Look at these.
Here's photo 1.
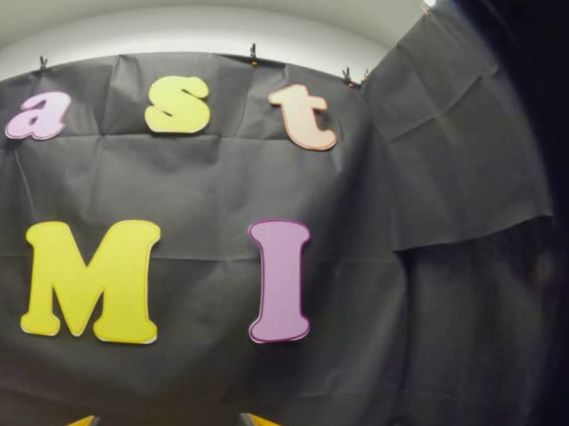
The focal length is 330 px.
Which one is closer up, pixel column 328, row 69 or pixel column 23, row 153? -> pixel column 23, row 153
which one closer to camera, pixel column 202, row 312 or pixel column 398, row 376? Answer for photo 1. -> pixel column 202, row 312
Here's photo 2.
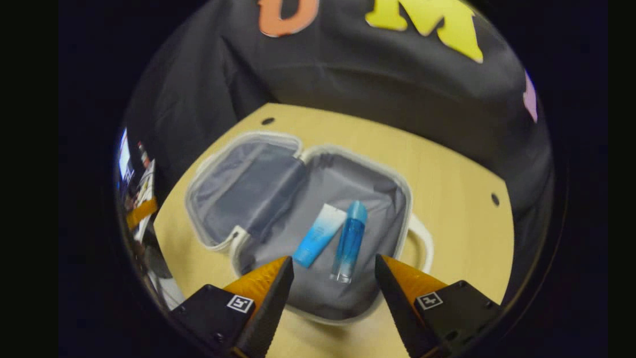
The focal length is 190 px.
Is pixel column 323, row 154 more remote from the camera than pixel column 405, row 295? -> Yes
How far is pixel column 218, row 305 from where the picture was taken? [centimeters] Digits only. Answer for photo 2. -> 6.0
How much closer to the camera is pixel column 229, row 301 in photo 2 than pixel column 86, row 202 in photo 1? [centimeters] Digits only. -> 68.6
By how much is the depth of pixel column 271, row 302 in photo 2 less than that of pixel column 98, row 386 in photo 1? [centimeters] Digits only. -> 51.8
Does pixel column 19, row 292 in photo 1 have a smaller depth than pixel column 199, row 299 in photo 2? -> No
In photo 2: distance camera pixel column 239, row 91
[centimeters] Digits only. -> 62.1
